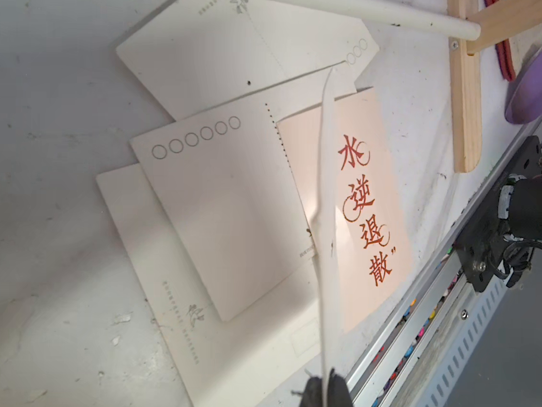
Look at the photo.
depth from camera for the white postcard at (261, 208)
190 mm

Estimate the distance between the camera and the point at (527, 48).
329 mm

Between the loose postcards at (226, 209) and the point at (356, 53), which is at greater depth?
the point at (356, 53)

What's the depth to the point at (388, 320)?
252 mm

